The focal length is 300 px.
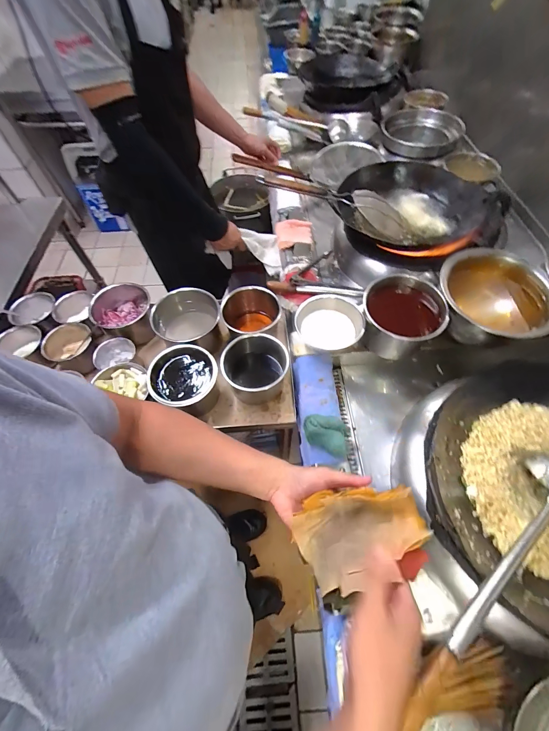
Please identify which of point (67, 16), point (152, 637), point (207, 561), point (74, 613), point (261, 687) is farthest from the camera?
point (261, 687)

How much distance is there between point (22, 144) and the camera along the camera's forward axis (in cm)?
189.7

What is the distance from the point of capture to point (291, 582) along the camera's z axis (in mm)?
1208

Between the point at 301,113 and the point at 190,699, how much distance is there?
181.2 centimetres

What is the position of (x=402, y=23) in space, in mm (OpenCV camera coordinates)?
(635, -1702, 1491)

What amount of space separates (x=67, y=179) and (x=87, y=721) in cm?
282.6

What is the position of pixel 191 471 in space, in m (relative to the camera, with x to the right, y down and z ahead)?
(-0.112, 0.142, 0.404)

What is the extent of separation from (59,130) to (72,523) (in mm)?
2777

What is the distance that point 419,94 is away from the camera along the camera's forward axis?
4.326 feet

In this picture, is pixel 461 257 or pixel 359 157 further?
pixel 359 157

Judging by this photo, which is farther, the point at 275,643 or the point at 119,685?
the point at 275,643

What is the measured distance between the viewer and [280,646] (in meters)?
1.078

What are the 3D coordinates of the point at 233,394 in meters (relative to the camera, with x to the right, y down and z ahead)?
(-0.104, 0.074, 0.764)

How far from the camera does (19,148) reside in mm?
1908

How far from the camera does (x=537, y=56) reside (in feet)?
3.421

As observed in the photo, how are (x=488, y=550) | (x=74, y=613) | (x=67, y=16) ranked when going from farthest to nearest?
(x=67, y=16), (x=488, y=550), (x=74, y=613)

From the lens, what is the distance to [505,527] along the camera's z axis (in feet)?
1.708

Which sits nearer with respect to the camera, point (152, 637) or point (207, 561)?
point (152, 637)

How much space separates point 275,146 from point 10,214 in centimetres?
102.1

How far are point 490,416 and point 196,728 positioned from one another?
0.647 meters

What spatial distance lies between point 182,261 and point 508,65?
1.435 metres

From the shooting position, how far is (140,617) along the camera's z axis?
21.2cm

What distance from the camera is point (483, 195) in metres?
0.904
